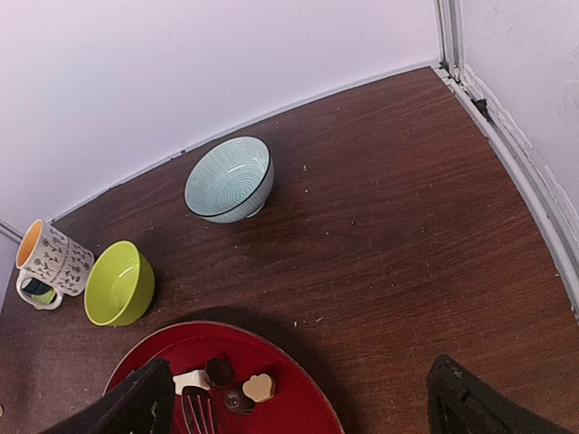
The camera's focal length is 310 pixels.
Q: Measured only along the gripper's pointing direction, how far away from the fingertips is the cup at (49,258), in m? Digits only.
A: 0.232
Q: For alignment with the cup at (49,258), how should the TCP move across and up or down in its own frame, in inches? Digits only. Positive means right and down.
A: [-14.4, 4.4]
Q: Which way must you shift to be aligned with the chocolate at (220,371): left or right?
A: left
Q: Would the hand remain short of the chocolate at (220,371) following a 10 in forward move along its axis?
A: no
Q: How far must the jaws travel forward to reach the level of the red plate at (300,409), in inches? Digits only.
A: 3.0
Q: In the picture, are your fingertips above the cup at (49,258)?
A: no
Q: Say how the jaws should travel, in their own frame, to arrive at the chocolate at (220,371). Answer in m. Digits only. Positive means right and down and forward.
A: [-0.071, 0.149, 0.113]
